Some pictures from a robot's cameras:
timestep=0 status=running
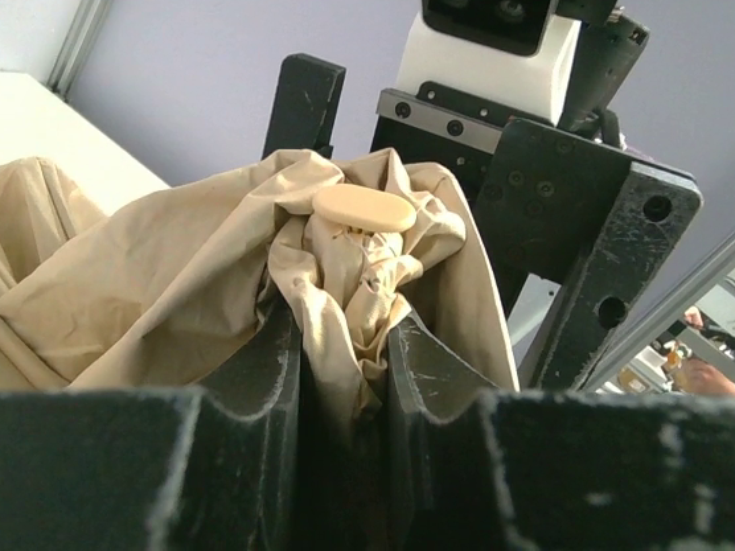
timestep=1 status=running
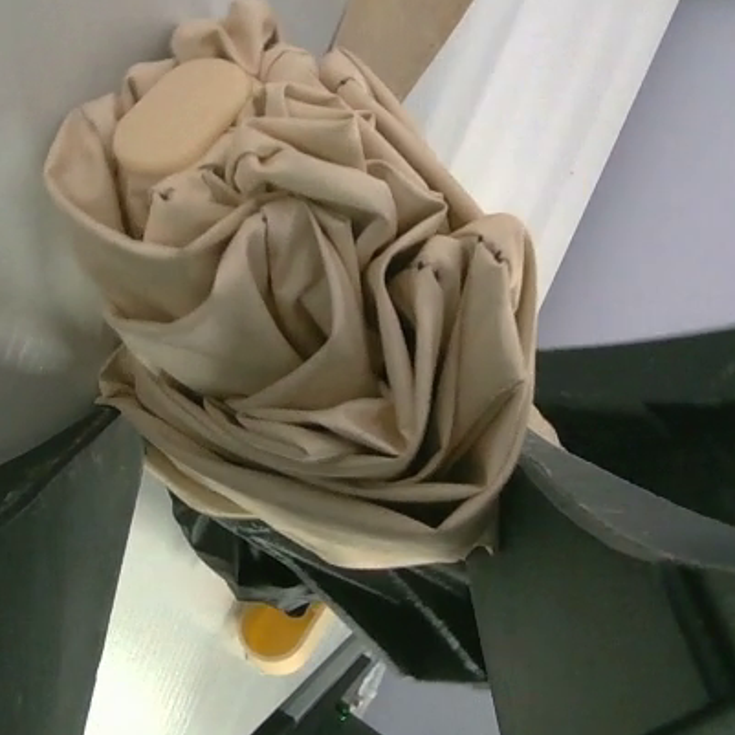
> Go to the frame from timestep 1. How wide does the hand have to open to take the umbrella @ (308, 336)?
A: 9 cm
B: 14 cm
A: 9 cm
